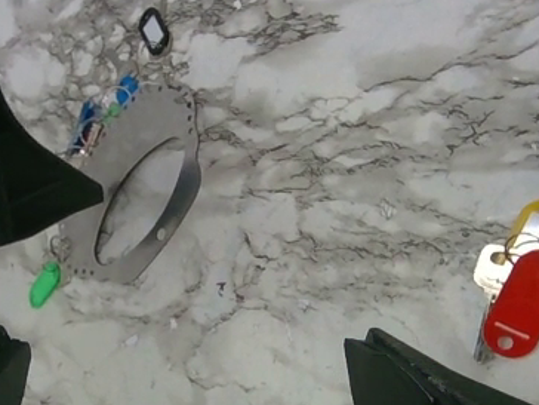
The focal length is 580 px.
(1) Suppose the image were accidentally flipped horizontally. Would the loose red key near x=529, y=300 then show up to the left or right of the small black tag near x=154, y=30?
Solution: left
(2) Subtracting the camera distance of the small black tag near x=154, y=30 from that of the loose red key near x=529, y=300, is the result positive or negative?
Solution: negative
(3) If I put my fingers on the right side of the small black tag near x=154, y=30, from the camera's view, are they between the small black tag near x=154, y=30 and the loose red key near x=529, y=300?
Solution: yes
